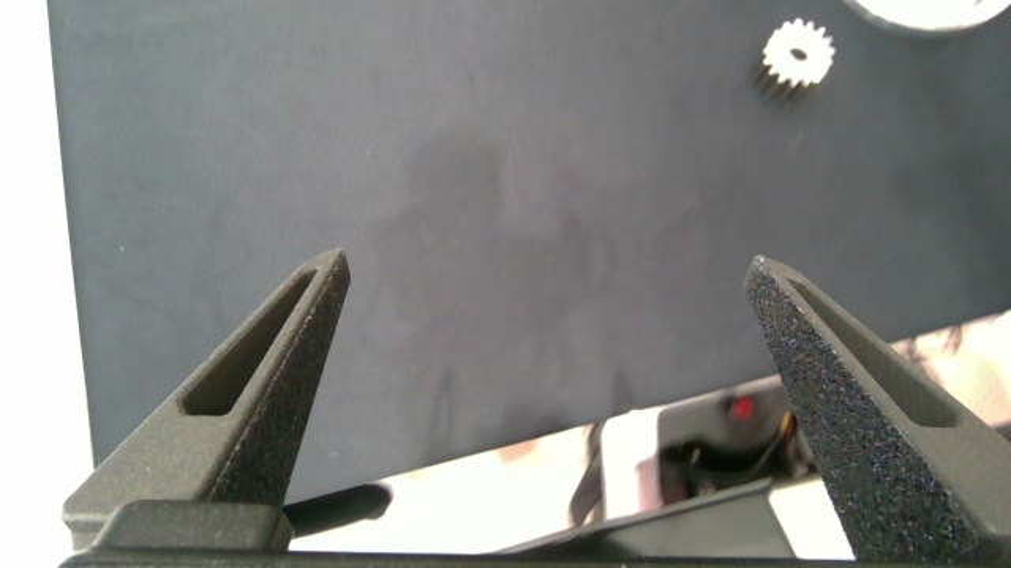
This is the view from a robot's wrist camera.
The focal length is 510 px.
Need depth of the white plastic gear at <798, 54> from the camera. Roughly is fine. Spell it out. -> thirty-three centimetres
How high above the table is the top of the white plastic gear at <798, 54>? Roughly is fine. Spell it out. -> three centimetres
